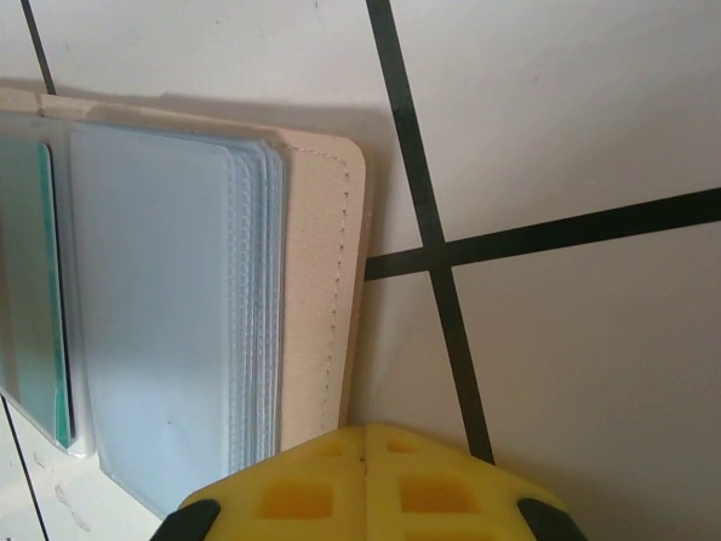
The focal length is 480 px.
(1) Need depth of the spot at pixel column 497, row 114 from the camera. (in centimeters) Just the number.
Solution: 6.8
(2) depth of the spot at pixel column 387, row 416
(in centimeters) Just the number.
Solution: 8.8
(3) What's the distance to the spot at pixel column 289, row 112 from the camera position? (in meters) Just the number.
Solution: 0.086
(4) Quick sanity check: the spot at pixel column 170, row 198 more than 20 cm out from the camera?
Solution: no
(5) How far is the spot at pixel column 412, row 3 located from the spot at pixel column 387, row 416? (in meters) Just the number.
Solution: 0.069
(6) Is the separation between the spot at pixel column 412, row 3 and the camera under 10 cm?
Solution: yes
